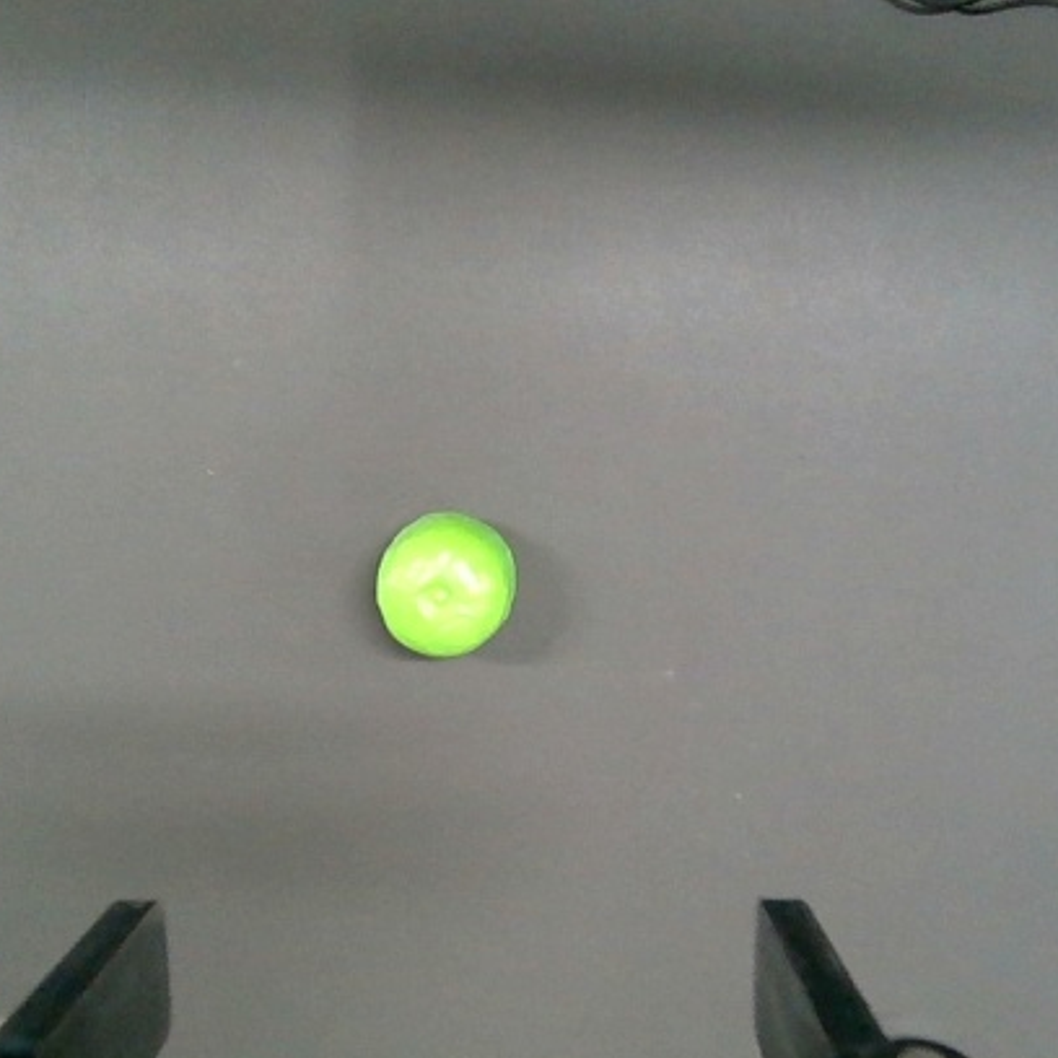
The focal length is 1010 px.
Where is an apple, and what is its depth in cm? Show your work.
Location: (447, 584)
Endpoints: (446, 512), (446, 657)
Size in the image = 657 - 512 = 145 px
Physical size ≈ 7.7 cm
Distance from the camera = focal length · physical size / size in the image = 1010 · 7.7 / 145 = 53.6 cm
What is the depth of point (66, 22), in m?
0.546
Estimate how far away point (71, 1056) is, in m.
0.120
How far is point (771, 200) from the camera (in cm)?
55.5
